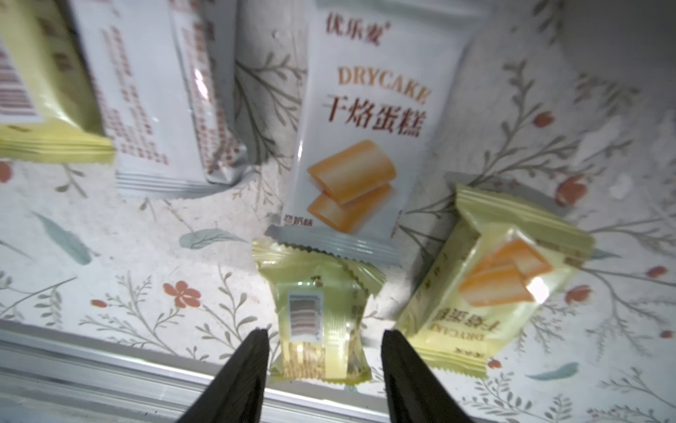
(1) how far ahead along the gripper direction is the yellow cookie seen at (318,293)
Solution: ~0.7 centimeters.
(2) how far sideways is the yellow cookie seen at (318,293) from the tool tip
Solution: 0.4 centimeters left.
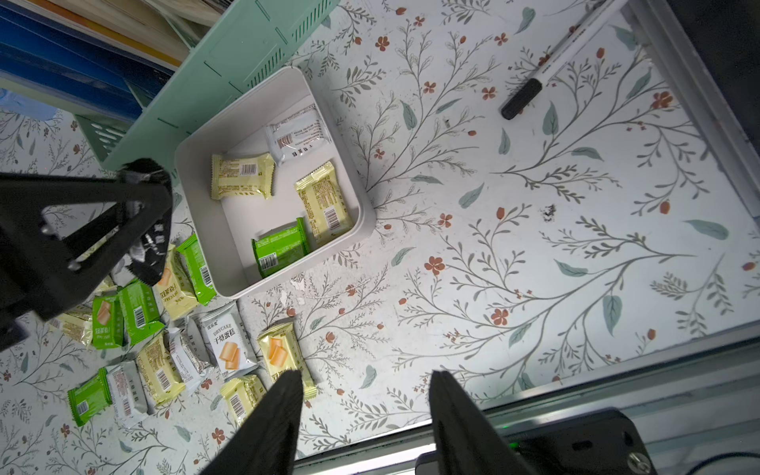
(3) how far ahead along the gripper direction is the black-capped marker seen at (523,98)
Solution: ~23.0 centimeters.
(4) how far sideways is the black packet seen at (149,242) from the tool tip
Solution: 15.7 centimeters left.
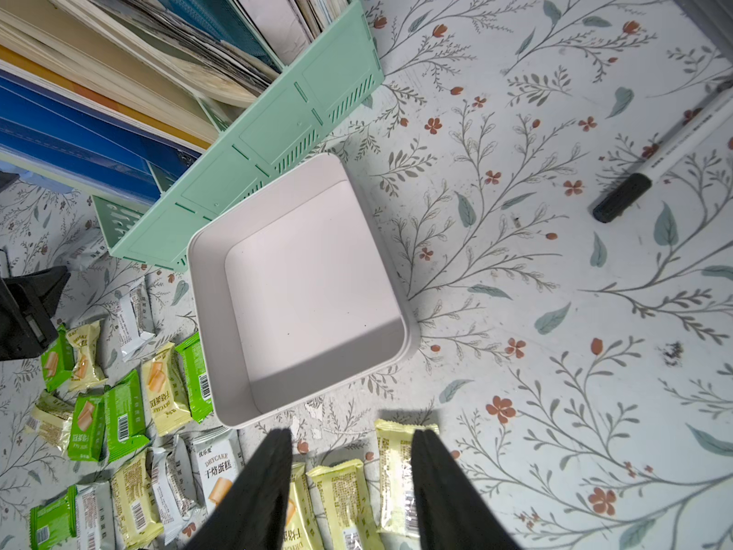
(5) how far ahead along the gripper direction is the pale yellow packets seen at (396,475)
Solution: ~9.1 centimeters.
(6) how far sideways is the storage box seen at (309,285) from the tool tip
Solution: 5.0 centimeters left.
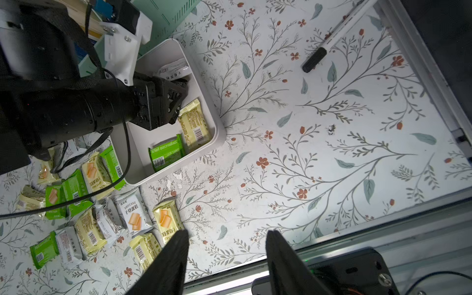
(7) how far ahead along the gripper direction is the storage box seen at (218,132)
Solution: ~17.8 centimeters.
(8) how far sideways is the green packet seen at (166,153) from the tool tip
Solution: 12.0 centimeters left.
